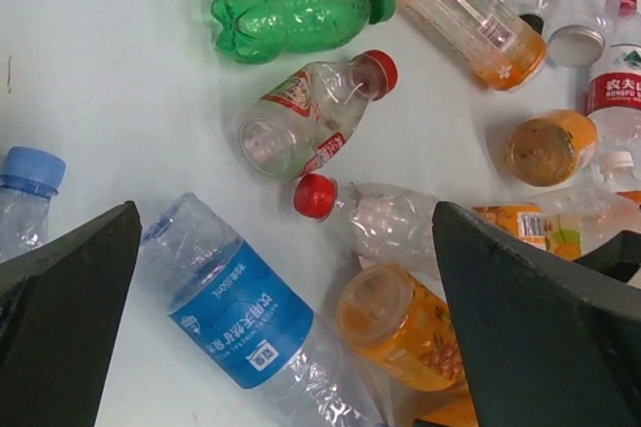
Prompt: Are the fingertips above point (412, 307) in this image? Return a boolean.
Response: True.

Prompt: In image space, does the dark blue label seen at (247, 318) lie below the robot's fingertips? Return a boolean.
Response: True.

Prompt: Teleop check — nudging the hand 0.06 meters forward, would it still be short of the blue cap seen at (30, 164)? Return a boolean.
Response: true

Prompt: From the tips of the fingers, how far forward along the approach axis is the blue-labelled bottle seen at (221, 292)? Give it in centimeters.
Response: The blue-labelled bottle seen at (221, 292): 3.7 centimeters.

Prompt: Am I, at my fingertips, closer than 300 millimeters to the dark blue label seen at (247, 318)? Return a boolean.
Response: true

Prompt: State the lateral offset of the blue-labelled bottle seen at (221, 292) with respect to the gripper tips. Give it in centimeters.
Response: About 3.6 centimeters left.

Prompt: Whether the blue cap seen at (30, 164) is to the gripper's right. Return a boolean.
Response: false

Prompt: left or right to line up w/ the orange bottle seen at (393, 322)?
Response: Right, no doubt.

